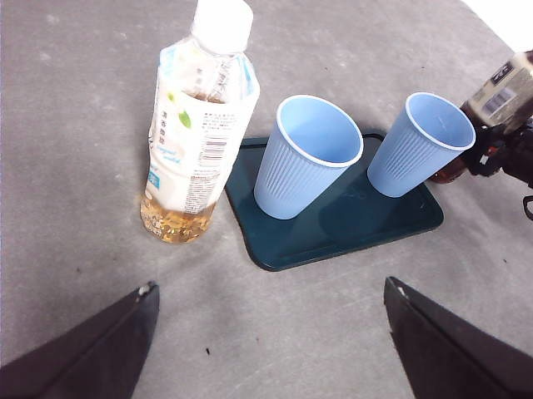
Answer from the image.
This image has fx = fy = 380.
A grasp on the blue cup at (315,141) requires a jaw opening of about seven centimetres.
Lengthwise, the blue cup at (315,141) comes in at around twelve centimetres.
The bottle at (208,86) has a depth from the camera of twenty-two centimetres.
